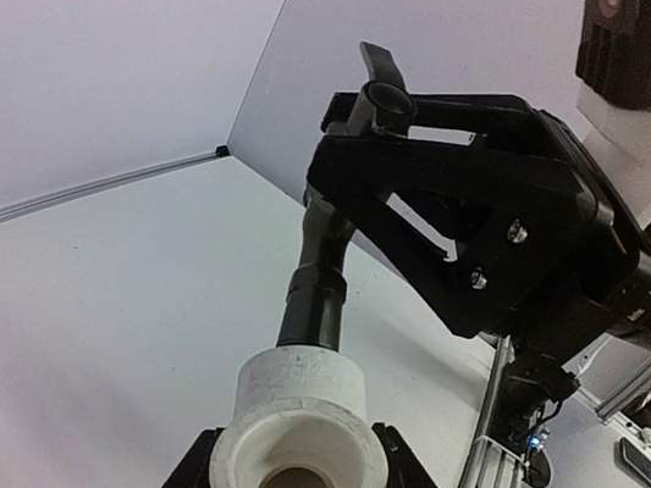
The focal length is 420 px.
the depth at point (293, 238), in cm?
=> About 76.2 cm
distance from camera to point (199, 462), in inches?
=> About 3.0 in
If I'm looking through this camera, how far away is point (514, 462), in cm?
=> About 53.0 cm
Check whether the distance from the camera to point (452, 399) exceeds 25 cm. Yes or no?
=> Yes
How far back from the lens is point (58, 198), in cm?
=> About 57.3 cm
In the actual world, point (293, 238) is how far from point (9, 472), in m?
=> About 0.593 m
